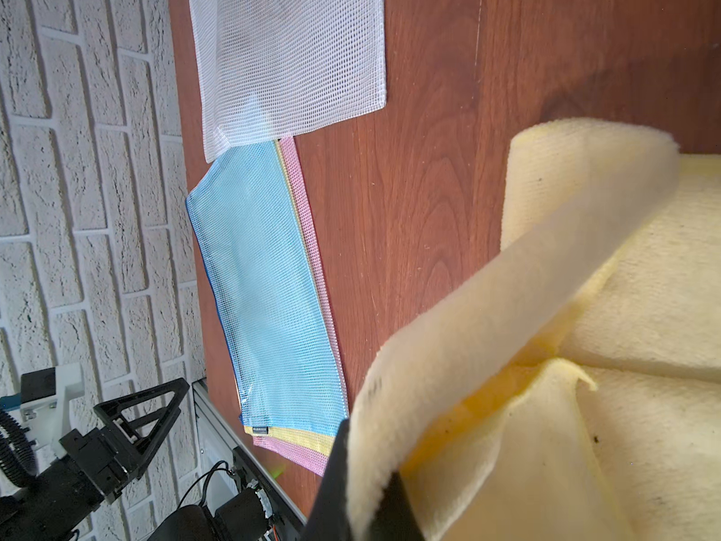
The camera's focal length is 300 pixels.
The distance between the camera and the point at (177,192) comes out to 589 millimetres.
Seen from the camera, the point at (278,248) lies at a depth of 339 millimetres.
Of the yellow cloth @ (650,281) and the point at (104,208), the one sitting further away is the point at (104,208).
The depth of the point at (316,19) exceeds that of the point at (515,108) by 90 millimetres.
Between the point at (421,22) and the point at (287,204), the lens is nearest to the point at (421,22).
